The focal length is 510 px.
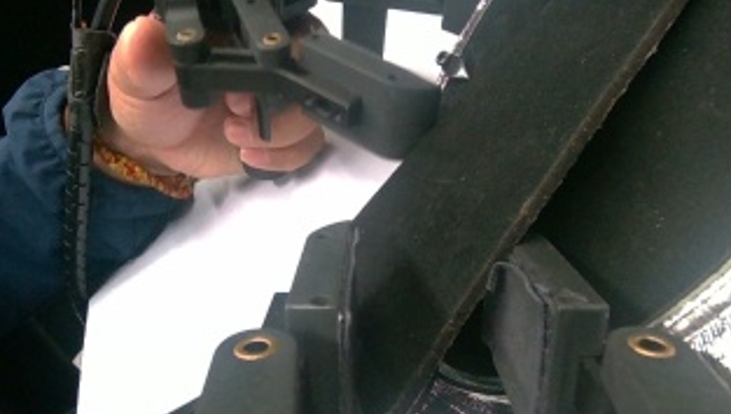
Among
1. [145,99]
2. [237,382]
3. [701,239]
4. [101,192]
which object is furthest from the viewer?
[101,192]

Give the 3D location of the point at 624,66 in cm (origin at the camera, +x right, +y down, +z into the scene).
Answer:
(4.5, -2.4, 8.8)

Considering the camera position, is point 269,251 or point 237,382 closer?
point 237,382

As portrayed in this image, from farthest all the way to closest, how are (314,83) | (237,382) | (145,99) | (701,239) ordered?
(145,99) → (314,83) → (701,239) → (237,382)

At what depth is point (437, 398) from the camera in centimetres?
10.9

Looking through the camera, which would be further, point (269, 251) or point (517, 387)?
point (269, 251)

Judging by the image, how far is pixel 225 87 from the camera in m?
0.151

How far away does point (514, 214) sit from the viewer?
0.086 m

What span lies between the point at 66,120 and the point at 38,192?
4.7 cm

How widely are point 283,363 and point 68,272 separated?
0.278 m

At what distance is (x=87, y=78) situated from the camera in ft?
0.787

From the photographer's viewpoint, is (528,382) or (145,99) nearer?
(528,382)

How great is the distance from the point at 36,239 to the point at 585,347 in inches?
12.44

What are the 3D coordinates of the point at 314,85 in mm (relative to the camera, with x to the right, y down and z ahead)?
(-14, -33, 141)

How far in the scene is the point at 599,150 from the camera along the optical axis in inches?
3.86

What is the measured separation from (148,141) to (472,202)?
7.86 inches

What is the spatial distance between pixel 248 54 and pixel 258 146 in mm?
81

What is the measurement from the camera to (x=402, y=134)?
14.0 centimetres

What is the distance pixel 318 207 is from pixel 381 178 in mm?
33

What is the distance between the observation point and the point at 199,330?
221 mm

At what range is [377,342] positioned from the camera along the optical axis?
0.092 meters

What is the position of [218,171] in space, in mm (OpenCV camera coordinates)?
(-80, -19, 280)

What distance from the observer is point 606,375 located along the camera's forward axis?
62mm
